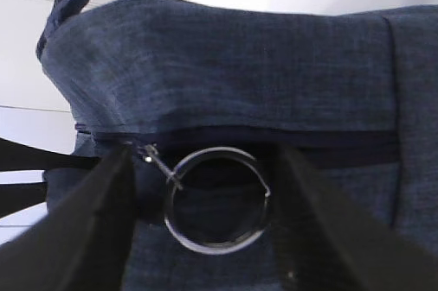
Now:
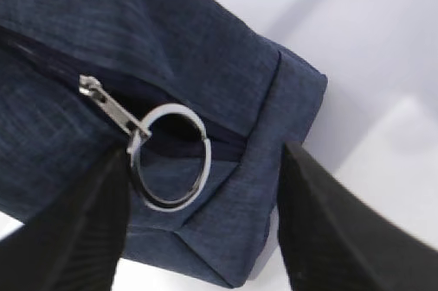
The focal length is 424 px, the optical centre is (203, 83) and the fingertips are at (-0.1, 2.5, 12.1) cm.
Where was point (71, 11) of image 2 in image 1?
[137, 95]
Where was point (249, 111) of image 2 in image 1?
[378, 101]
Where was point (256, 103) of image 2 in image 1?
[383, 88]
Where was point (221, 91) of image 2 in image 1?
[324, 95]
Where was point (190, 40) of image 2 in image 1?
[254, 63]
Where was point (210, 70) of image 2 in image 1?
[297, 81]
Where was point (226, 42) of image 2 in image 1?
[298, 45]
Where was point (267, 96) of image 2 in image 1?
[396, 74]
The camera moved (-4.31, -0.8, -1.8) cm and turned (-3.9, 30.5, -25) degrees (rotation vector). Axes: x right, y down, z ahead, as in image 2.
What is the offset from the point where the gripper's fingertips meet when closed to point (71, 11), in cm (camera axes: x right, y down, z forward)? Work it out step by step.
Match in image 1: (137, 95)
Lens distortion: small
With the camera's turn undone = (137, 95) rotated by (3.9, -30.5, 25) degrees = (-127, -30)
Parallax in x = -127 − 71 = -198 px
Pixels from centre = -127 − 203 = -330 px
Depth = (focal length × move right − pixels from centre × move ahead) ÷ parallax = (424 × (-4.31) − (-330) × (-1.8)) ÷ (-198) = (-1827.44 − 594) ÷ (-198) = -2421.44 ÷ (-198) = 12.2 cm
Right of the camera = (x − centre x) × depth ÷ focal length = (71 − 203) × 12.2 ÷ 424 = -3.8 cm
Down from the camera = (y − centre y) × depth ÷ focal length = (11 − 83) × 12.2 ÷ 424 = -2.1 cm
Offset = (right, down, depth) − fingertips = (-3.8, -2.1, 12.2) − (-0.1, 2.5, 12.1) = (-3.7, -4.6, 0.1) cm
Would closing now pinch that exact spot? no
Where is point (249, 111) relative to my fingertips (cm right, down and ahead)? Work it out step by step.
Match in image 1: (378, 101)
Lens distortion: small
With the camera's turn undone = (378, 101) rotated by (3.9, -30.5, 25) degrees = (133, 92)
Parallax in x = 133 − 249 = -116 px
Pixels from centre = 133 − 203 = -70 px
Depth = (focal length × move right − pixels from centre × move ahead) ÷ parallax = (424 × (-4.31) − (-70) × (-1.8)) ÷ (-116) = (-1827.44 − 126) ÷ (-116) = -1953.44 ÷ (-116) = 16.8 cm
Right of the camera = (x − centre x) × depth ÷ focal length = (249 − 203) × 16.8 ÷ 424 = 1.8 cm
Down from the camera = (y − centre y) × depth ÷ focal length = (111 − 83) × 16.8 ÷ 424 = 1.1 cm
Offset = (right, down, depth) − fingertips = (1.8, 1.1, 16.8) − (-0.1, 2.5, 12.1) = (1.9, -1.4, 4.7) cm
Would closing now pinch that exact spot? no
